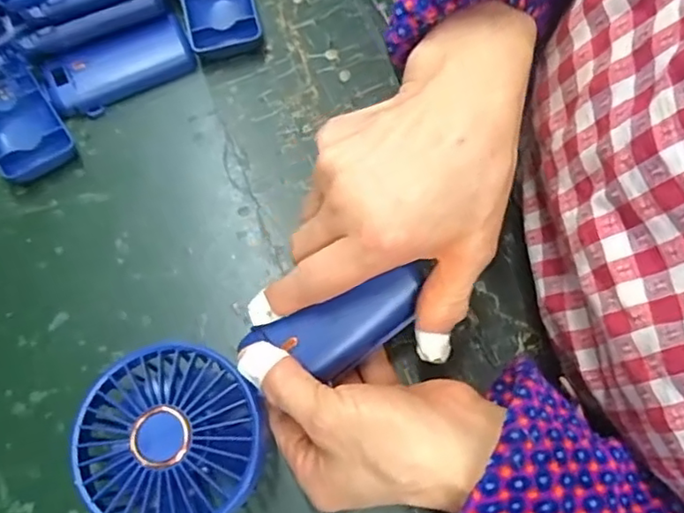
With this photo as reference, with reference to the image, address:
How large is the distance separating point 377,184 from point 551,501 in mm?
137

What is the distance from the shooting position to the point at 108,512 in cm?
26.2

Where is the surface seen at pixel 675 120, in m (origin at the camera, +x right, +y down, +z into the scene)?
(0.105, -0.043, 0.193)

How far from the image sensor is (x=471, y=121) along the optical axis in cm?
24.6

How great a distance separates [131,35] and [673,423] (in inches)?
14.38

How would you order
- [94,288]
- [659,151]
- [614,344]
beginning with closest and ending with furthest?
1. [659,151]
2. [614,344]
3. [94,288]

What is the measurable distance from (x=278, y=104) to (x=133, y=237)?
0.399 feet

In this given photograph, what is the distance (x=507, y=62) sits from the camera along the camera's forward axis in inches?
9.99

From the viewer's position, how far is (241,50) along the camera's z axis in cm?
40.0

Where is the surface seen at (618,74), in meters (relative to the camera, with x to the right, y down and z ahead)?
(0.100, -0.066, 0.223)

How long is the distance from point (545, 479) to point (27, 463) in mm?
257

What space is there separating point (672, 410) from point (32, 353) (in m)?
0.31

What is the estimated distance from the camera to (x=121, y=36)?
1.277ft

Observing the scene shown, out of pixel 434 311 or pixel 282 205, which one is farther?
pixel 282 205

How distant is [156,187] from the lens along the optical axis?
370 mm

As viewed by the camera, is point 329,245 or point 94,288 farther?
point 94,288

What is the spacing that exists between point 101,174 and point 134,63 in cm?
7.5

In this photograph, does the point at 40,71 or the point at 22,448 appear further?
the point at 40,71

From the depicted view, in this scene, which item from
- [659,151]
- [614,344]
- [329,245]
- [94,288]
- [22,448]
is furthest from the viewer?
[94,288]

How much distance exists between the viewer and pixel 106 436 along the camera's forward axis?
0.28 metres

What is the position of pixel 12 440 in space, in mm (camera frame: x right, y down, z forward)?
(-173, 97, 314)

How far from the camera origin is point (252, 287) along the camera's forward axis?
34.4cm

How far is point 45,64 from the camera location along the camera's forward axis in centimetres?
38.4
